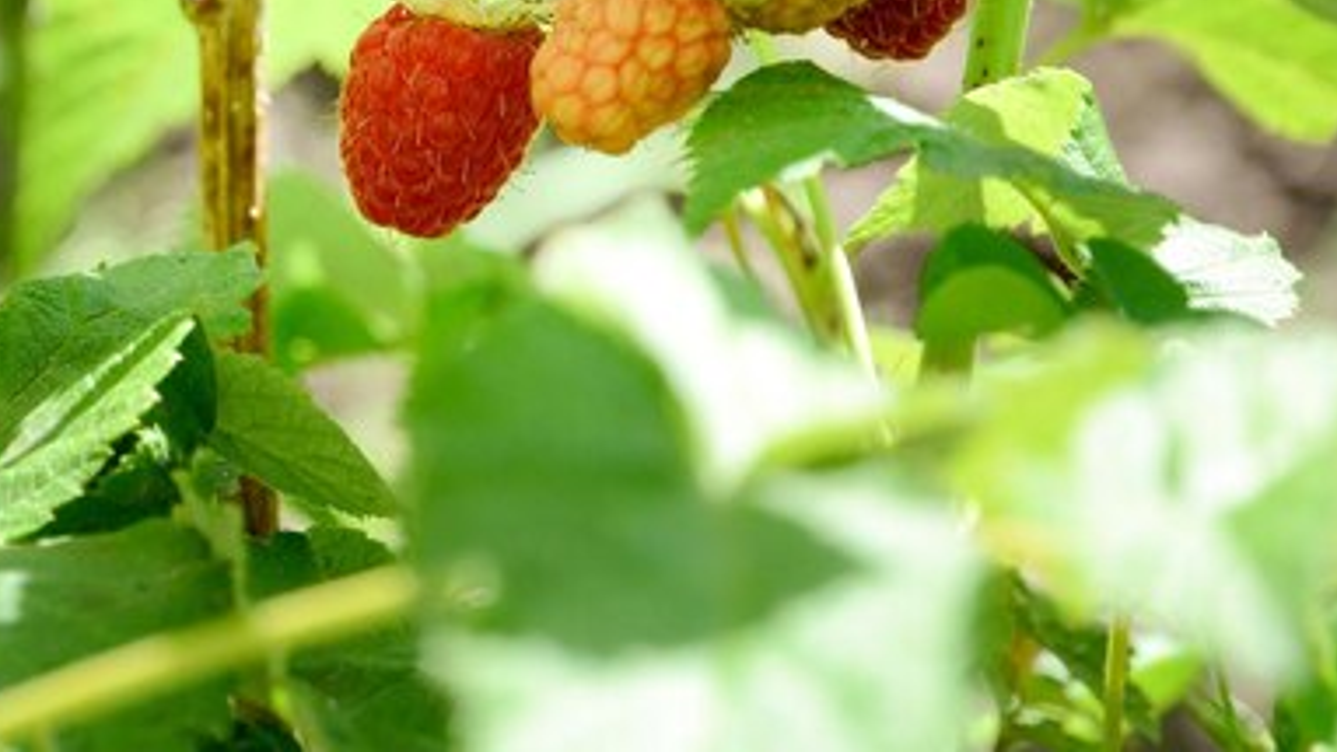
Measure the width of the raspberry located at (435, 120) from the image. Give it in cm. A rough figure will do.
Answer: 2 centimetres
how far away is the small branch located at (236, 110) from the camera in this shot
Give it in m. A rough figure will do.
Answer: Estimated at 0.47 metres.
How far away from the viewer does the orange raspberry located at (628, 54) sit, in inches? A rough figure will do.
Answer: Depth: 17 inches.
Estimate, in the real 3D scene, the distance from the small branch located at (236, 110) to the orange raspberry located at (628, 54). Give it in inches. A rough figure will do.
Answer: About 2 inches apart.
